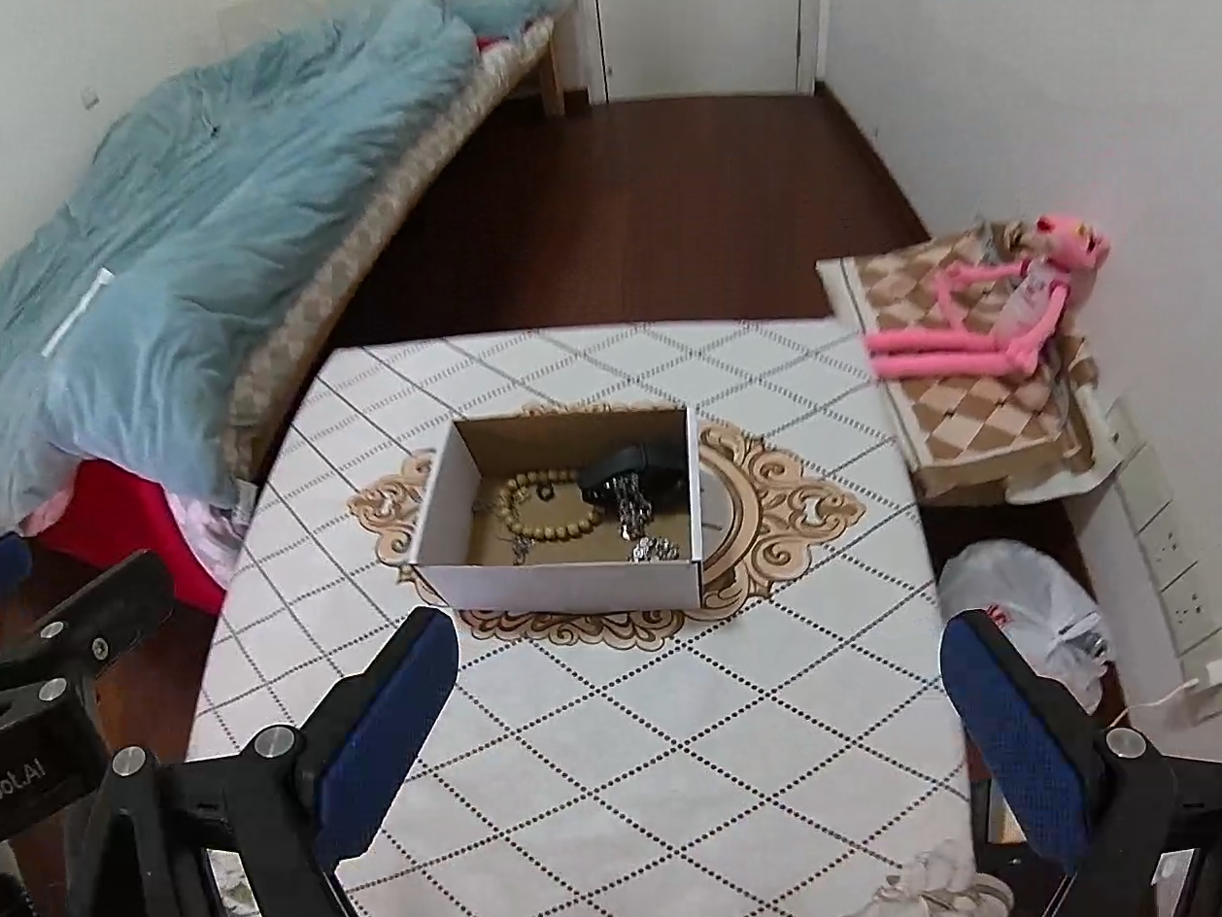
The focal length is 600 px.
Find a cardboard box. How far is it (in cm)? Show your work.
Position in the image: (461, 549)
Edge pixels: (549, 412), (556, 611)
Size in the image = √((556 − 549)² + (611 − 412)²) = 199 px
Physical size ≈ 13.9 cm
Depth = focal length × physical size / size in the image = 600 × 13.9 / 199 = 41.9 cm
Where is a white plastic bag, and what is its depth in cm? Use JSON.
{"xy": [1023, 589], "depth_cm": 70.1}
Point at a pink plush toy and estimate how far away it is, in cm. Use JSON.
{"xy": [1055, 277], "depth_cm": 72.3}
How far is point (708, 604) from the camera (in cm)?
39.5
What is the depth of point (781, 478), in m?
0.458
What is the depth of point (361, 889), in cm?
26.0
